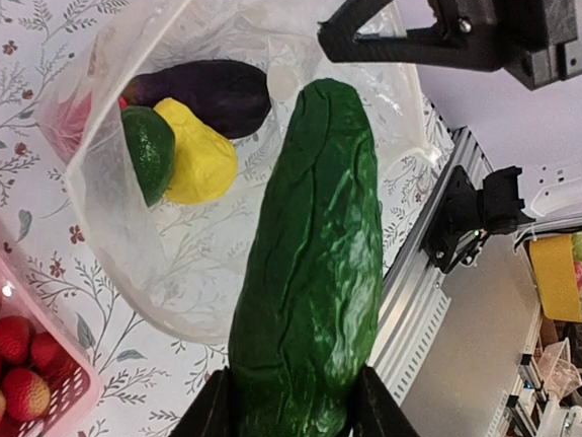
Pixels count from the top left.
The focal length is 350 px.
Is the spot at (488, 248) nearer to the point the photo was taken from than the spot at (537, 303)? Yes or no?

Yes

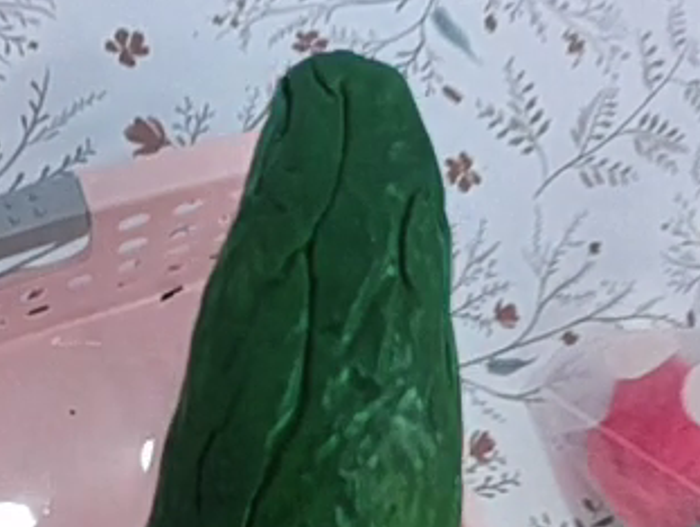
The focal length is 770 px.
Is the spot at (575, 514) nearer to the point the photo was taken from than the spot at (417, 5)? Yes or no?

Yes

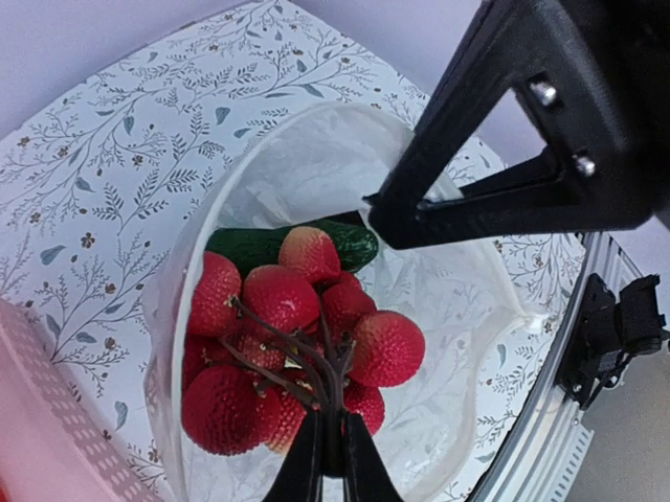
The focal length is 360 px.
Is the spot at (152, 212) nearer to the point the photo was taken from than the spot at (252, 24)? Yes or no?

Yes

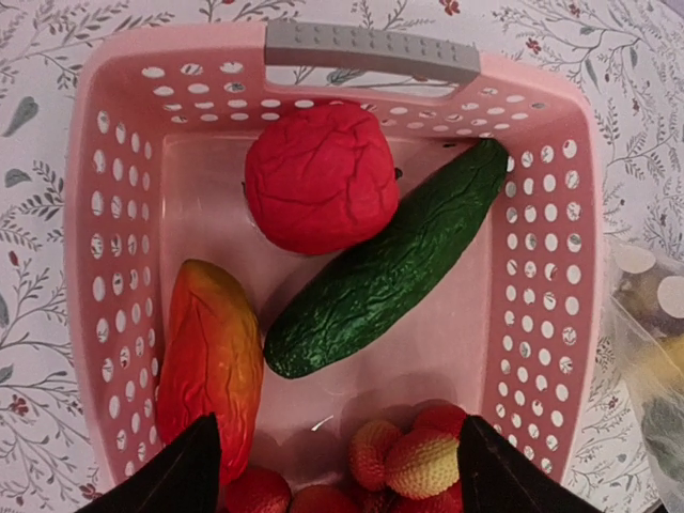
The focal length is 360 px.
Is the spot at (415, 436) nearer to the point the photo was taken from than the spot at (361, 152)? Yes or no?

No

